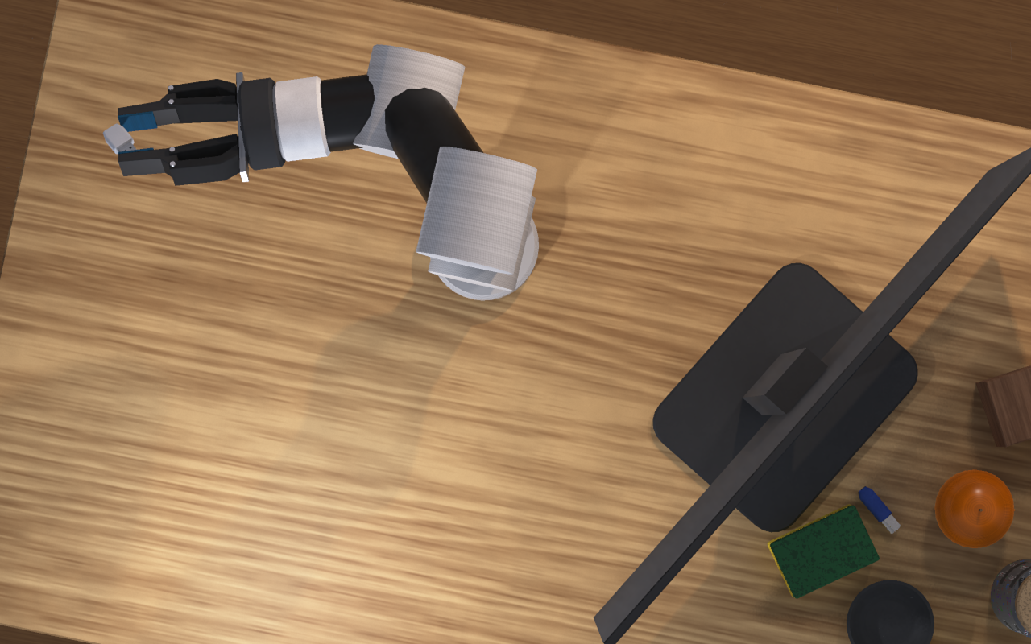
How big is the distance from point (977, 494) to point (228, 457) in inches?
27.84

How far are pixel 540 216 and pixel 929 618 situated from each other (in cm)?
52.9

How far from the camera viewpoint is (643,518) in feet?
9.90

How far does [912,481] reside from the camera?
3.02m

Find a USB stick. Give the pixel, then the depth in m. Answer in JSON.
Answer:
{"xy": [118, 138], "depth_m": 2.689}

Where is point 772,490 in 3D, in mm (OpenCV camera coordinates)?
(244, 160, 3009)

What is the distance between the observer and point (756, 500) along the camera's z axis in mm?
3009

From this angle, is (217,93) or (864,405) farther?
(864,405)

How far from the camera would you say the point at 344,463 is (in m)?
3.02

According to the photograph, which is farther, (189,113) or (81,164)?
(81,164)

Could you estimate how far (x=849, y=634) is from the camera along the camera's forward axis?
9.827ft

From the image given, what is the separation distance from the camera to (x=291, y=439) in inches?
118.94

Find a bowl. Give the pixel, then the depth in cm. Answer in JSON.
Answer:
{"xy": [890, 615], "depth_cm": 301.1}

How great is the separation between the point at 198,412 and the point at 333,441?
131mm

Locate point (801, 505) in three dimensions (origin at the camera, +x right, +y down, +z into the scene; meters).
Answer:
(0.271, 0.174, 3.009)

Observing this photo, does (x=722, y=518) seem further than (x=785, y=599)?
No

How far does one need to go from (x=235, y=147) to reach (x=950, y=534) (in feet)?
2.60

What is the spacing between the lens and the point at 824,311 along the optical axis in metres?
3.02

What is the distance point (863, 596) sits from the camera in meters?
3.00
